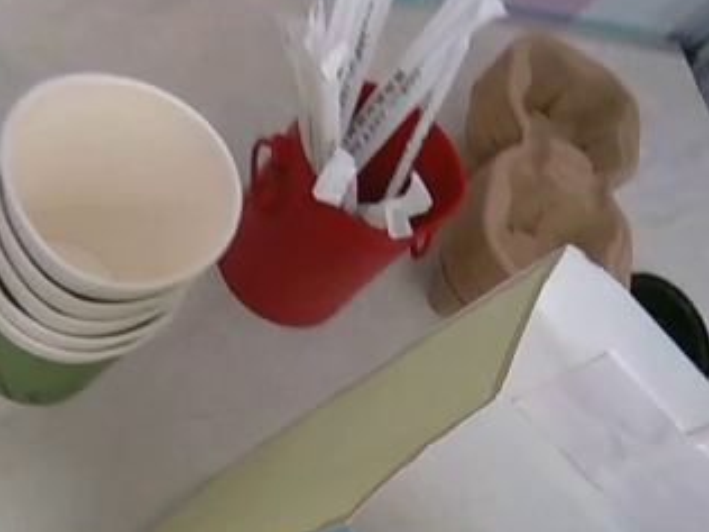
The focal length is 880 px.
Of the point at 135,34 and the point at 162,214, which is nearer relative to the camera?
the point at 162,214

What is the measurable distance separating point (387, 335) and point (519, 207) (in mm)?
117

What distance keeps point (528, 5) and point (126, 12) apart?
392 millimetres

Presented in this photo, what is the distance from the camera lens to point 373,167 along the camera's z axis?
50.6 centimetres

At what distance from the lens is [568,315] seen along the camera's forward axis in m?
0.259

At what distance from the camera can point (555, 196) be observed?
1.865 feet

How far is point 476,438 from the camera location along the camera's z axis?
0.988 ft

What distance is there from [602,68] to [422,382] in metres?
0.448

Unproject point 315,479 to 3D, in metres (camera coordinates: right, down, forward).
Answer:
(-0.011, 0.057, 0.235)

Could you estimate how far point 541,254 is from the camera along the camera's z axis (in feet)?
1.903

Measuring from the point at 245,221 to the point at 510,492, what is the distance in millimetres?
231

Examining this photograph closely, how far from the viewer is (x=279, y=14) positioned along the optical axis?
63.7cm

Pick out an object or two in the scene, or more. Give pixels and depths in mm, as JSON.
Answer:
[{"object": "paper bag", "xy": [582, 481], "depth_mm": 292}]

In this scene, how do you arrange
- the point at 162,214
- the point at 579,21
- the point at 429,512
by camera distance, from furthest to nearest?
1. the point at 579,21
2. the point at 162,214
3. the point at 429,512

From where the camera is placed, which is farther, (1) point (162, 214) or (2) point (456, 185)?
(2) point (456, 185)

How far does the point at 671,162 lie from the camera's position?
79.3 cm

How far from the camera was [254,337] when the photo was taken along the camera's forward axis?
0.505m

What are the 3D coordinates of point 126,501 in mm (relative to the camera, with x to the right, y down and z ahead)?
(-113, 117, 423)
